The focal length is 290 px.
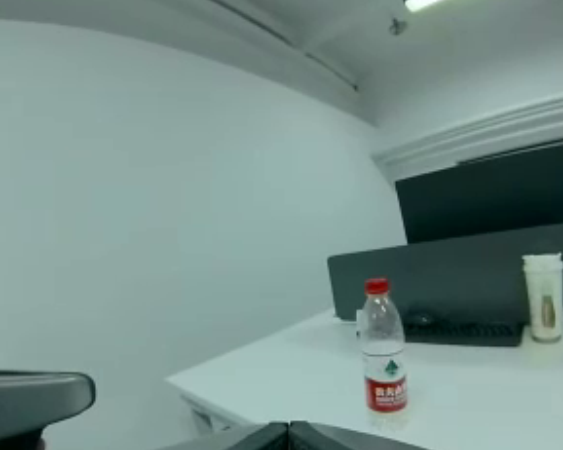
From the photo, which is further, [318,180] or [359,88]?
[359,88]

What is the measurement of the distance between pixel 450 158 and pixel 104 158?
11.137ft

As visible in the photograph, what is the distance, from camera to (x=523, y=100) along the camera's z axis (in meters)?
2.48

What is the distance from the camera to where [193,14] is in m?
2.18

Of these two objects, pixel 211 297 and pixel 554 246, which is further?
pixel 211 297

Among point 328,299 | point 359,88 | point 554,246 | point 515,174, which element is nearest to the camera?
point 554,246

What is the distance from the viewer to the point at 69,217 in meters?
1.19

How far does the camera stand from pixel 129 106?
151.1cm

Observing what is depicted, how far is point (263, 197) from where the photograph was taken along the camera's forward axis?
206.0cm

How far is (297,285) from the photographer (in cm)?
208.2

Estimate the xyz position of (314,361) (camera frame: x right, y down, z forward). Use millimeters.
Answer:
(85, 354, 708)

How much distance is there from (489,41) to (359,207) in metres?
2.44

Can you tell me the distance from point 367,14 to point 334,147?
135.7cm

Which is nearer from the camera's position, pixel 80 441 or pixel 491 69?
pixel 80 441

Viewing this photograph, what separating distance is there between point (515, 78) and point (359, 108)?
1.86 metres

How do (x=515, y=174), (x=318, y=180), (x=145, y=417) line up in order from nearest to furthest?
(x=515, y=174)
(x=145, y=417)
(x=318, y=180)

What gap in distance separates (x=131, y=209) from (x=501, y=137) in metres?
3.37

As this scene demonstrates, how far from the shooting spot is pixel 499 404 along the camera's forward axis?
34.0cm

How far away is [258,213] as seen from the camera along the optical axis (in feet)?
6.52

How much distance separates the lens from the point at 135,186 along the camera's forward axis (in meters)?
1.45

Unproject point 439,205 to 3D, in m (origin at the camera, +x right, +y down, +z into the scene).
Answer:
(0.497, -0.074, 0.871)

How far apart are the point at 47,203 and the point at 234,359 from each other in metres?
1.07

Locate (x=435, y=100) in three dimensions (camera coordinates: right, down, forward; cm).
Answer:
(176.6, -151.7, 317.2)
